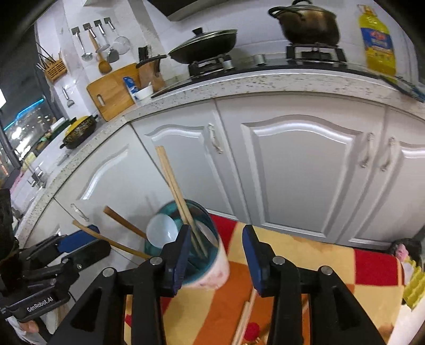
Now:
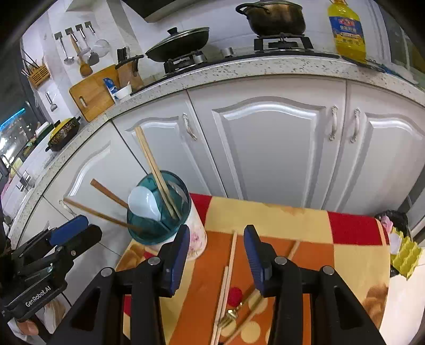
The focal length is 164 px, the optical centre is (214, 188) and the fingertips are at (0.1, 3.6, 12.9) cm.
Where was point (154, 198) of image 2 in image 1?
[175, 226]
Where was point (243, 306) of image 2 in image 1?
[259, 341]
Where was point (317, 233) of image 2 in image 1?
[342, 272]
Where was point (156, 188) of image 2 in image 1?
[178, 216]
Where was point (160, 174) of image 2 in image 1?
[184, 203]
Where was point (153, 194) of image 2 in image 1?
[175, 221]
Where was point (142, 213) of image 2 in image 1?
[161, 244]
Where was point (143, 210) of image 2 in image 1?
[162, 240]
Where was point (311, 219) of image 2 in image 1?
[338, 257]
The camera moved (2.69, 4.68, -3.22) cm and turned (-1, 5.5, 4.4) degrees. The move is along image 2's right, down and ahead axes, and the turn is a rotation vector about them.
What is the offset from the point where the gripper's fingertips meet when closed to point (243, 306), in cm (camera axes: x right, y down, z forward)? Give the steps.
Same point in image 1: (259, 341)
Lens distortion: too large to triangulate
Depth ≈ 21.2 cm
Right of the camera ≈ 4.7 cm
Down from the camera ≈ 19.2 cm
From the fingertips = (right, down, depth) - fingertips = (4.7, 19.2, 21.2) - (0.1, 3.6, 12.9) = (4.6, 15.6, 8.3) cm
Would closing now pinch that exact spot? no
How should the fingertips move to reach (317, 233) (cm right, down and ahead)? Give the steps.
Same point in image 1: (342, 272)
Lens distortion: too large to triangulate
Depth ≈ 25.3 cm
Right of the camera ≈ 19.3 cm
Down from the camera ≈ 8.4 cm
From the fingertips = (right, down, depth) - fingertips = (19.3, 8.4, 25.3) - (0.1, 3.6, 12.9) = (19.2, 4.8, 12.4) cm
Would closing now pinch that exact spot? no
